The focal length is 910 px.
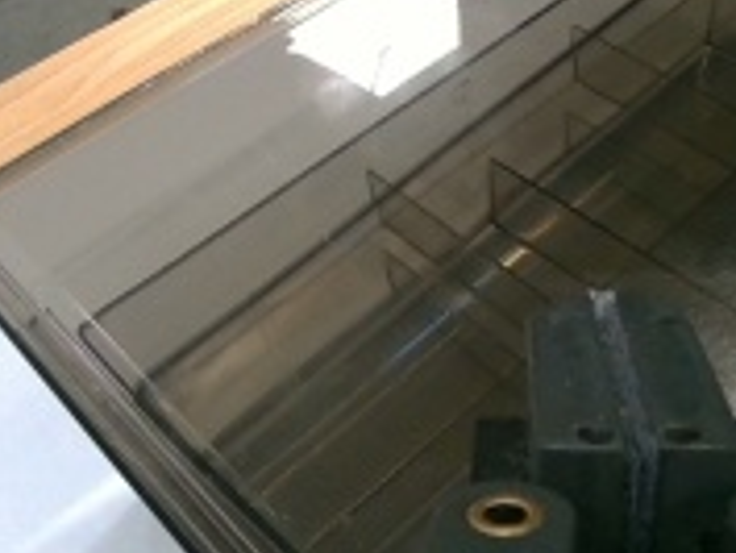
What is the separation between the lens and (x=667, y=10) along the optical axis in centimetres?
25.0

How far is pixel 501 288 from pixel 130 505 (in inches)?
4.22

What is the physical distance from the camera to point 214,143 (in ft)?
0.628

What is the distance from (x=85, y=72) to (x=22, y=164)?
220 mm

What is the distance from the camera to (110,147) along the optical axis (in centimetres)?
17.6

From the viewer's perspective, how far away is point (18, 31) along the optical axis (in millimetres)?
1427

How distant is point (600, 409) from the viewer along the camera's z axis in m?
0.084

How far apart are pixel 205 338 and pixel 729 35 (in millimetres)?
170

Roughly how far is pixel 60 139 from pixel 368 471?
0.314 feet

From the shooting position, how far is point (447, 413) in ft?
0.705

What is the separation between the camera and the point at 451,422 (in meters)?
0.213

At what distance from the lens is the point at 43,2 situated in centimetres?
146.3

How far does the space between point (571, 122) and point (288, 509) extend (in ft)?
0.428

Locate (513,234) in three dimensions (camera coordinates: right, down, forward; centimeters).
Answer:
(3.9, -1.1, 23.8)

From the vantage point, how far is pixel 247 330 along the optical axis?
217 millimetres

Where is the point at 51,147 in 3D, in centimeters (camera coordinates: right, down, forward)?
(-5.4, -2.2, 16.9)

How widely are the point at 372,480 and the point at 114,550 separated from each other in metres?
0.067

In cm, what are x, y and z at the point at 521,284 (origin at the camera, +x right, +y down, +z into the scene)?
(4.0, 0.2, 23.1)
